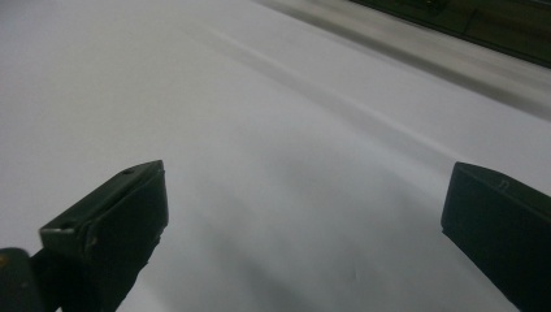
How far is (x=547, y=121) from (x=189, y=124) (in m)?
0.204

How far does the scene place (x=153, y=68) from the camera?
21.3cm

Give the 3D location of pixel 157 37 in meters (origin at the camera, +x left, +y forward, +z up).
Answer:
(0.098, 0.236, 0.100)

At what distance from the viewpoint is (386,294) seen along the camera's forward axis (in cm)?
11.5

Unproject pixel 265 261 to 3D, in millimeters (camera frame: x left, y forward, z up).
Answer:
(4, 127, -48)

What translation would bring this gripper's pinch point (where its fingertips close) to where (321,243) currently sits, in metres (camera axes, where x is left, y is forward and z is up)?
(-0.012, 0.017, -0.034)

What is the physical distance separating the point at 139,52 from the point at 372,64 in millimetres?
180

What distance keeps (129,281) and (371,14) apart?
24.2 cm

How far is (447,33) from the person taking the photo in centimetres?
20.2

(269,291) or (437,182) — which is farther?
(437,182)

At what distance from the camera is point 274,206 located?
14.2 cm

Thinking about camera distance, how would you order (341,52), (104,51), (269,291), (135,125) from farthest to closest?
(104,51), (341,52), (135,125), (269,291)

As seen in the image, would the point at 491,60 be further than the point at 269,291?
Yes

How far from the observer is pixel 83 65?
22.3 centimetres

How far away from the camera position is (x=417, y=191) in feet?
0.454

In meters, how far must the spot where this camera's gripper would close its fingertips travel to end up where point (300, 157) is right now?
0.044

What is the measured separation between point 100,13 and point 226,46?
0.144m

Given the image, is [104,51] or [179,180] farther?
[104,51]

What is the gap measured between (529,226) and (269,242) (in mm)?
94

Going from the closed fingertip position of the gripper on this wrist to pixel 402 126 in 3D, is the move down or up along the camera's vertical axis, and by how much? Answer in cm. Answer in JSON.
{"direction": "up", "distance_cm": 2.3}

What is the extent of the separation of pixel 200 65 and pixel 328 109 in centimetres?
10.3

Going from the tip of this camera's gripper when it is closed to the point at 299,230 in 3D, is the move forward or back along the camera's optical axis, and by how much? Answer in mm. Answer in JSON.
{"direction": "forward", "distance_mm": 21}

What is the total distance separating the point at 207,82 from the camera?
19.9 cm

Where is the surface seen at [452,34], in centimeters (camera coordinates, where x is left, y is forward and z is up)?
(-12.7, 20.0, 8.7)

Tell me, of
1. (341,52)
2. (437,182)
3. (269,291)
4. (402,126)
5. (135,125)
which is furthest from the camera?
(341,52)

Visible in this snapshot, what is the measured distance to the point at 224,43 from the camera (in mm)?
223

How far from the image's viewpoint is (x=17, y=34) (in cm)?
25.8
